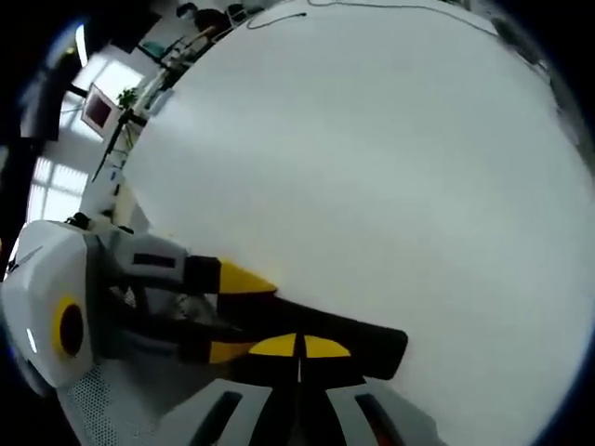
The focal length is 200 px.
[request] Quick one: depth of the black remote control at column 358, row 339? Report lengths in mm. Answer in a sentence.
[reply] The black remote control at column 358, row 339 sits 114 mm from the camera.
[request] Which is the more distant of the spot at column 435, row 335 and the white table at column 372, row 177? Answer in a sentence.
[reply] Seen from the camera, of the spot at column 435, row 335 and the white table at column 372, row 177 the further one is the white table at column 372, row 177.
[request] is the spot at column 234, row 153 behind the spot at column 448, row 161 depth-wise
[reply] yes
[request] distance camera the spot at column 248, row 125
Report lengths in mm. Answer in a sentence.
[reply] From the lens, the spot at column 248, row 125 is about 203 mm away.
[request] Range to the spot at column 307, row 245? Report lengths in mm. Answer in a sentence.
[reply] Seen from the camera, the spot at column 307, row 245 lies at a depth of 151 mm.
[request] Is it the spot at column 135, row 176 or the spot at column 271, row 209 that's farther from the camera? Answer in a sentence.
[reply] When the spot at column 135, row 176 and the spot at column 271, row 209 are compared by camera distance, the farther is the spot at column 135, row 176.
